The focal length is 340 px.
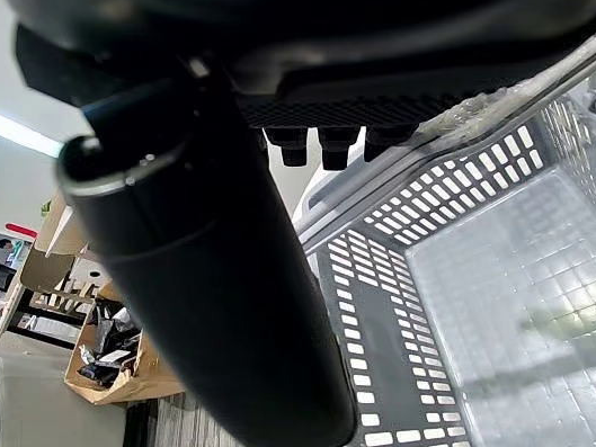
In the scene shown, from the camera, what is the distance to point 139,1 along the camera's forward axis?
0.138 feet

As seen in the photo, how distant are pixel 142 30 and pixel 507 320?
0.410 meters

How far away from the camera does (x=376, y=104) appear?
64 mm

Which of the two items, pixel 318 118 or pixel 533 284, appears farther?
pixel 533 284

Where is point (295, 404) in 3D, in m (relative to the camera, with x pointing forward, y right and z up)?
(0.067, 0.000, -0.036)

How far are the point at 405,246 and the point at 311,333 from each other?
425 mm

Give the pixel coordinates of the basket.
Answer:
(514,289)

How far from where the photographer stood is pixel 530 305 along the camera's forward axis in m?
0.339

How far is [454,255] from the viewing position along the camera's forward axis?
0.426 metres

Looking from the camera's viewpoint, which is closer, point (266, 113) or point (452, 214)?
point (266, 113)

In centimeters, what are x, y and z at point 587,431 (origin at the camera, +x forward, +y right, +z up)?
(26.8, 24.1, -17.3)

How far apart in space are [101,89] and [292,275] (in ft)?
0.133

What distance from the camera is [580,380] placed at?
0.285 meters

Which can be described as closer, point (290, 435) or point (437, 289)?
point (290, 435)

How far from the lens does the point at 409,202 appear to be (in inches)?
16.31

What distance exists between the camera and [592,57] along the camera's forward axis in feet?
0.518

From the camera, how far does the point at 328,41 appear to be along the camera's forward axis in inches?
1.84

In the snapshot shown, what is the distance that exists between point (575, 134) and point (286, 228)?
1.025 feet
